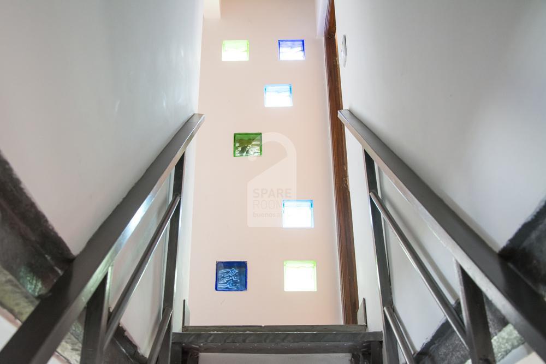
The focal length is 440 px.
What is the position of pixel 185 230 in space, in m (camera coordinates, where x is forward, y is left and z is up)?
(2.06, 0.40, -0.22)

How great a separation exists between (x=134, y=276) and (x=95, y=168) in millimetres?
335

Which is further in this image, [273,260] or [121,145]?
[273,260]

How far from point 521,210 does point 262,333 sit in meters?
1.15

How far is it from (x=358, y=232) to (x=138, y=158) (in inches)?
47.2

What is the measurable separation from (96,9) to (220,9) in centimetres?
336

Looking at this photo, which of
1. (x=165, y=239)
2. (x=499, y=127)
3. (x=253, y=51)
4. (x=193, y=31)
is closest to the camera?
(x=499, y=127)

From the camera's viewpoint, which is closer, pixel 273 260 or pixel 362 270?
pixel 362 270

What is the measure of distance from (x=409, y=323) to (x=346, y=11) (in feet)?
5.51

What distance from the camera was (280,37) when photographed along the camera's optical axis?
4.16 m

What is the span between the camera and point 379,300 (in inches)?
69.4

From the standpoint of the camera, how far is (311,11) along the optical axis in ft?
14.1

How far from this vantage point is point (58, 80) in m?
0.91

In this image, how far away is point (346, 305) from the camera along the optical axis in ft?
10.2

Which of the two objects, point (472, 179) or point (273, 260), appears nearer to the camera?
point (472, 179)

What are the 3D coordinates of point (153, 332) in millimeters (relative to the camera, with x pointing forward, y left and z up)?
(1549, 416, -525)

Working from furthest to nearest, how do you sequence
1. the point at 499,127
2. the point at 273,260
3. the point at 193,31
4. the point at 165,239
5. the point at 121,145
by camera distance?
the point at 273,260 → the point at 193,31 → the point at 165,239 → the point at 121,145 → the point at 499,127

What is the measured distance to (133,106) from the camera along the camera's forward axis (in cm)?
134

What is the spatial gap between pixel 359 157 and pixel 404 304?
0.79m

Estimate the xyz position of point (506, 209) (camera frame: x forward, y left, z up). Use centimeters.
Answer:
(88, -46, -5)

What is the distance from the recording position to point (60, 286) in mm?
887

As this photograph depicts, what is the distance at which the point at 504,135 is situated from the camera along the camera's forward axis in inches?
35.6

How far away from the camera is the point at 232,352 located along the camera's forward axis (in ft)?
6.11
